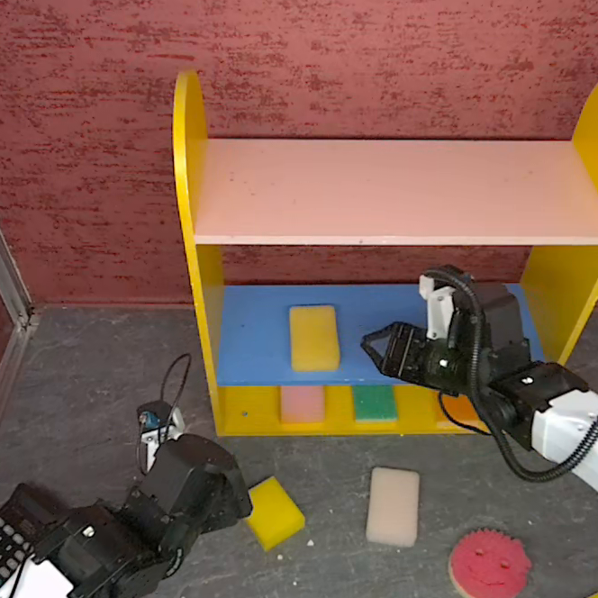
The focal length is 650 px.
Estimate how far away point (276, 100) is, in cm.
94.4
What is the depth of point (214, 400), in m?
0.98
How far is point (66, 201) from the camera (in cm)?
109.3
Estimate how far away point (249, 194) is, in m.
0.80
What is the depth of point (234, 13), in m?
0.85
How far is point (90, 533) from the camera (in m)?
0.52
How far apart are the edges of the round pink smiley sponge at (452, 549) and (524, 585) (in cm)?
10.2
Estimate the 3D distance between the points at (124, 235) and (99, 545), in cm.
75.1
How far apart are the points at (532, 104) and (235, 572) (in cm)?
79.9
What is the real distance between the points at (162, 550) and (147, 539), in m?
0.02
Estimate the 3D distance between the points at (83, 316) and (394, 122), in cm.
66.7
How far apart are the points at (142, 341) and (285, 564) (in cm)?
50.4
